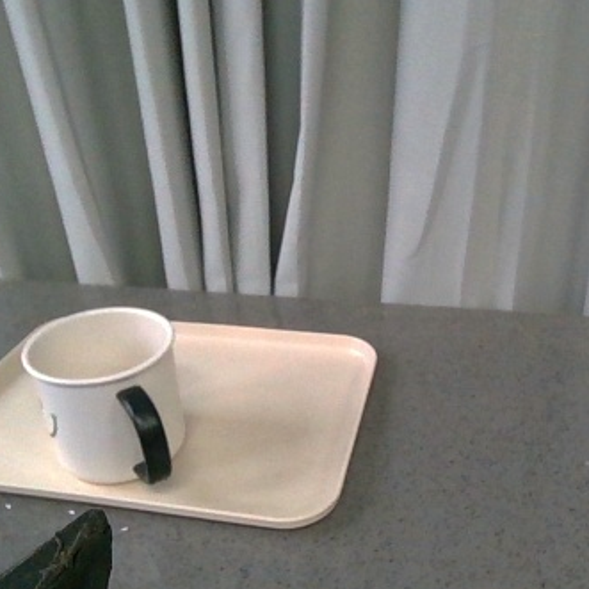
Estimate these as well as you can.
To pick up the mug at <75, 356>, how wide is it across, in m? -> 0.080
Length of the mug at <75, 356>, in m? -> 0.117
